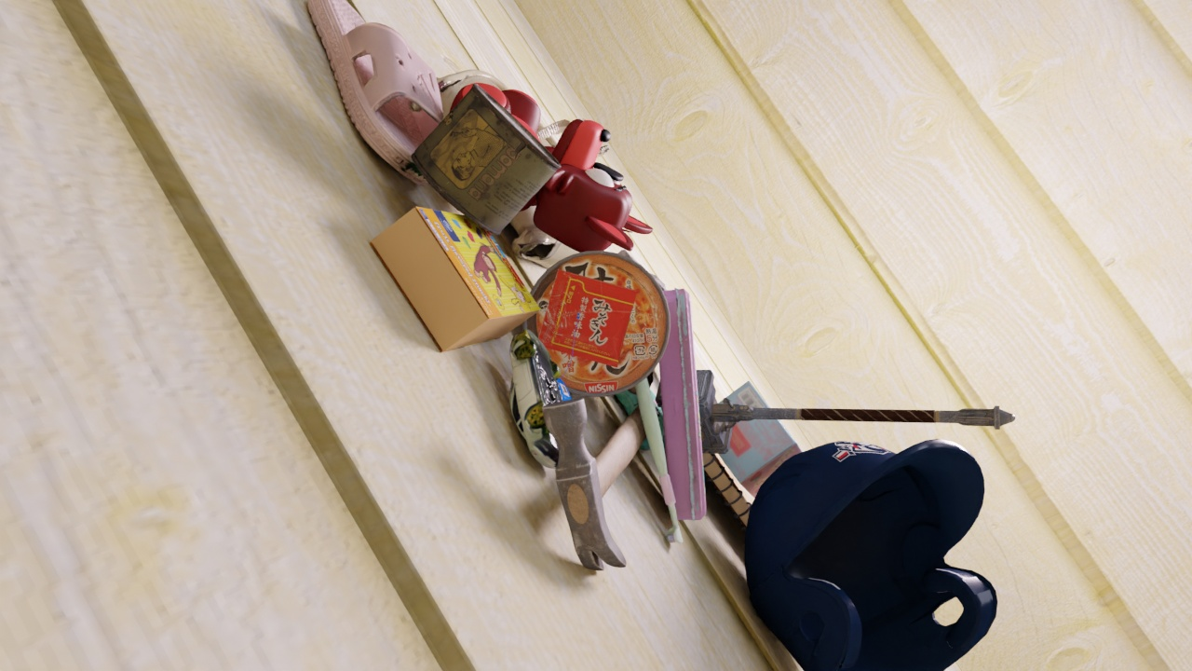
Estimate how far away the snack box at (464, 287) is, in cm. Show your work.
Edges: (412, 209), (497, 338)
True size ≈ 11.2 cm
Apparent size = √((497 − 412)² + (338 − 209)²) = 154 px
Focal length ≈ 850 px
Depth = focal length × true size / apparent size = 850 × 11.2 / 154 = 61.8 cm
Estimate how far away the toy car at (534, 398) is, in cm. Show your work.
Edges: (535, 338), (535, 460)
True size ≈ 8.7 cm
Apparent size = 460 − 338 = 122 px
Depth = focal length × true size / apparent size = 850 × 8.7 / 122 = 60.6 cm
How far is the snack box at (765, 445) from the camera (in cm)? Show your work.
Edges: (723, 399), (775, 470)
True size ≈ 10.1 cm
Apparent size = √((775 − 723)² + (470 − 399)²) = 88 px
Depth = focal length × true size / apparent size = 850 × 10.1 / 88 = 97.6 cm
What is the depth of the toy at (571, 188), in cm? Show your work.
Edges: (483, 83), (596, 251)
True size ≈ 18.5 cm
Apparent size = √((596 − 483)² + (251 − 83)²) = 202 px
Depth = focal length × true size / apparent size = 850 × 18.5 / 202 = 77.8 cm
